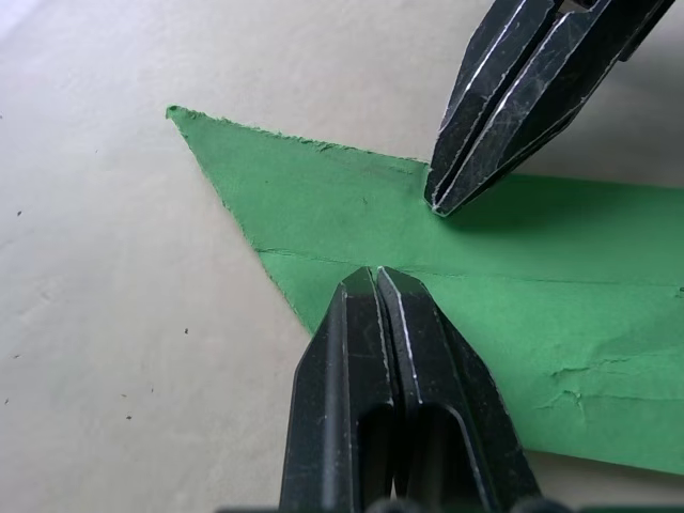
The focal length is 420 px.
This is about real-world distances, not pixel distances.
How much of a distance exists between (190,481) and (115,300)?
4.7 cm

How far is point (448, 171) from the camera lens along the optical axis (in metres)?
0.107

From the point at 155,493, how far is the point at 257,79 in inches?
4.61

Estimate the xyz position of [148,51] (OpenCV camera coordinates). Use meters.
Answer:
(-0.067, -0.070, 0.143)

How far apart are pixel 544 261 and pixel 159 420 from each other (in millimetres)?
100

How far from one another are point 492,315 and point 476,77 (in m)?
0.058

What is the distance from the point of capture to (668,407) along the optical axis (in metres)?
0.089

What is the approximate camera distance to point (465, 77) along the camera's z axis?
106mm

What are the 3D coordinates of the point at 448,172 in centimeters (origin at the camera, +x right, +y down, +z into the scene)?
(2.7, -2.1, 10.7)

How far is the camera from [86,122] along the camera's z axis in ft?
0.423

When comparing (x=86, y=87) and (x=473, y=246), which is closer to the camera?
(x=473, y=246)

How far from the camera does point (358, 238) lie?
0.351ft

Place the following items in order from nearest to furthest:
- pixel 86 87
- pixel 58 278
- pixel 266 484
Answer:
pixel 266 484 < pixel 58 278 < pixel 86 87

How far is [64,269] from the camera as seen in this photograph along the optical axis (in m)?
0.108

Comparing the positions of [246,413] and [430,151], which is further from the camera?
[430,151]

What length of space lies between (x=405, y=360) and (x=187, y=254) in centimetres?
6.8

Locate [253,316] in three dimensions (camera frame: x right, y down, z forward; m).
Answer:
(-0.021, 0.015, 0.101)

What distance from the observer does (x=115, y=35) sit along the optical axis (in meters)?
0.147

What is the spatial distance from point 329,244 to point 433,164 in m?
0.035

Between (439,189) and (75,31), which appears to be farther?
(75,31)

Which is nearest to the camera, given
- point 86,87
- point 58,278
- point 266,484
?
point 266,484

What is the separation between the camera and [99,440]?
0.089 m

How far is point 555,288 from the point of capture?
4.03 inches
